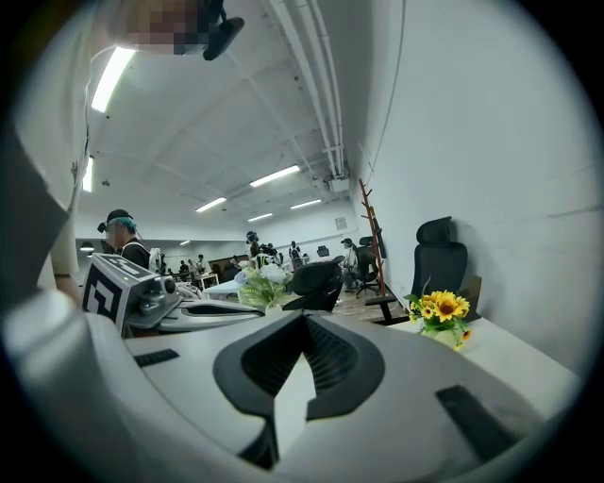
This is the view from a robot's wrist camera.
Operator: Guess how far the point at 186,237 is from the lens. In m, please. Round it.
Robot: About 4.12 m.
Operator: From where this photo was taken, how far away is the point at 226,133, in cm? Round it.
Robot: Looks like 217 cm.
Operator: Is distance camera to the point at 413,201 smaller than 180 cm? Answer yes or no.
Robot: Yes.
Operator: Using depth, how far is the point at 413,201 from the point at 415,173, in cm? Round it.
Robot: 26 cm
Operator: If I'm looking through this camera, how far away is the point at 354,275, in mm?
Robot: Depth: 2617 mm.
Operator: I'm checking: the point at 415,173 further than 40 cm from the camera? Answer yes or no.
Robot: Yes.
